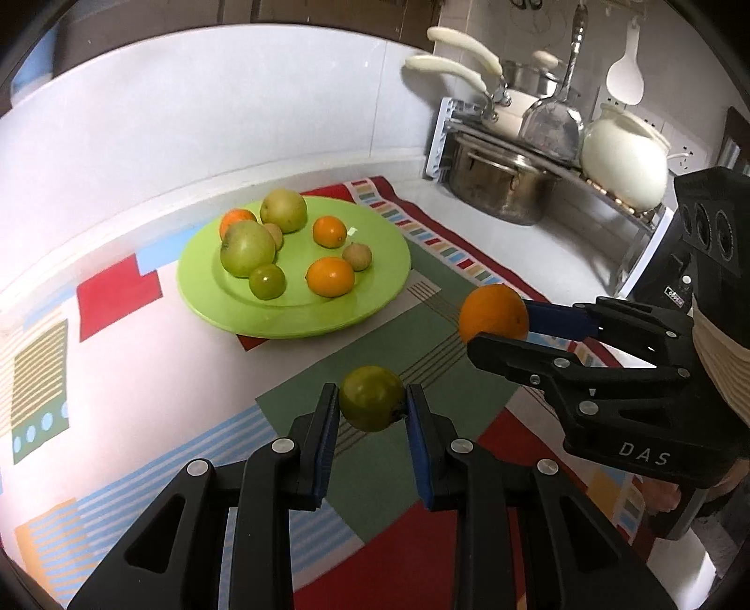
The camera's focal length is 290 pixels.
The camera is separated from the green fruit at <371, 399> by 10.9 centimetres.
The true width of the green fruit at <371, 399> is 2.8 centimetres.
